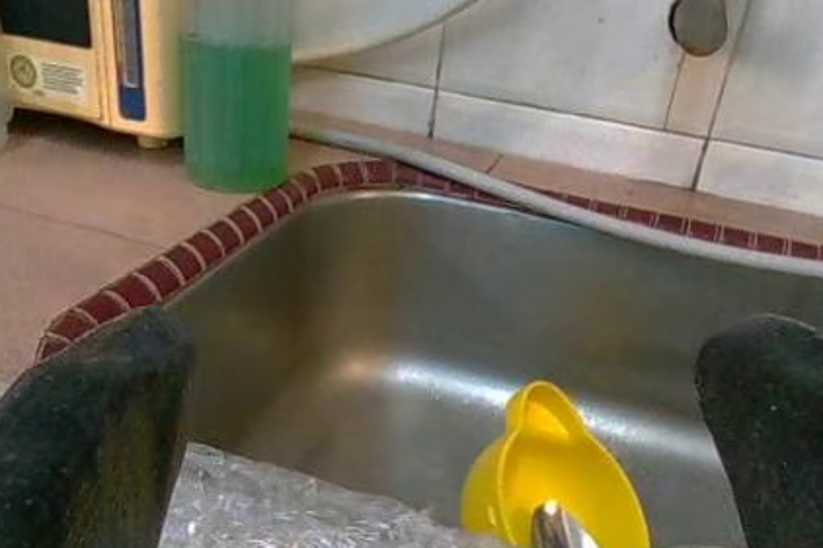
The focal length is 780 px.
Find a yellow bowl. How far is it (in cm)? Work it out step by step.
Pixel: (545, 457)
Edge pixels: (488, 448), (639, 501)
Size in the image = sqrt((639 - 488)^2 + (501 - 448)^2) = 160 px
Real size ≈ 9.0 cm
Distance from the camera = focal length * real size / size in the image = 780 * 9.0 / 160 = 43.9 cm
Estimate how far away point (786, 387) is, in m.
0.083
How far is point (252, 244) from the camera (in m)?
0.445
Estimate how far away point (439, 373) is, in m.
0.572
